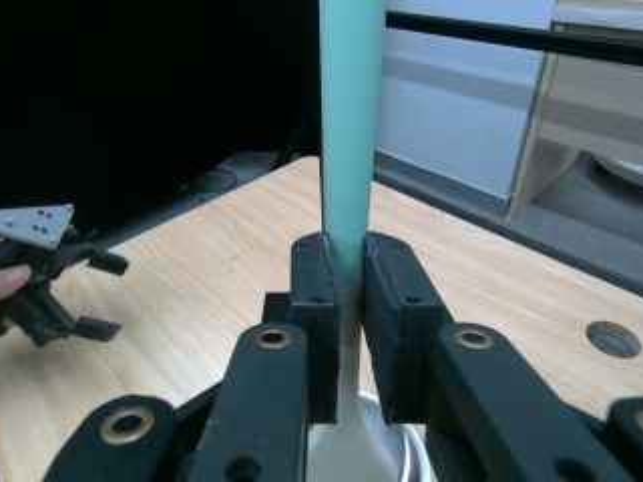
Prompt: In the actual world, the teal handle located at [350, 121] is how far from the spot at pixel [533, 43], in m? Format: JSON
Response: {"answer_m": 1.15}

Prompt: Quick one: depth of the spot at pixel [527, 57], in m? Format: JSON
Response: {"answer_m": 1.36}

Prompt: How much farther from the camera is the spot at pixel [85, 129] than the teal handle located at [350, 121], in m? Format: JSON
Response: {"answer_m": 1.24}

